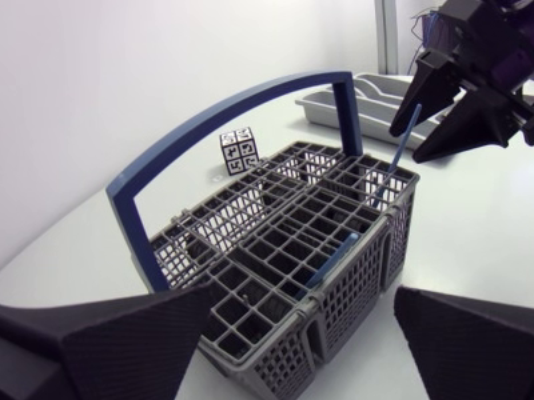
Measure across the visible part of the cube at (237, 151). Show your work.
True size ≈ 5.8 cm
Edges: (223, 155), (255, 146)
Size in the image = √((255 − 223)² + (155 − 146)²) = 33 px
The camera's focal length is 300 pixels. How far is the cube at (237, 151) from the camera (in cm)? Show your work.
Distance from the camera = focal length × true size ÷ size in the image = 300 × 5.8 ÷ 33 = 52.7 cm
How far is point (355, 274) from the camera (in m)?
0.22
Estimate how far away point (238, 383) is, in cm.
24.7
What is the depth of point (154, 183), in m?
0.56
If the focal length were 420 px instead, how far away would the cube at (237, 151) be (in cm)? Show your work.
Distance from the camera = focal length × true size ÷ size in the image = 420 × 5.8 ÷ 33 = 73.8 cm
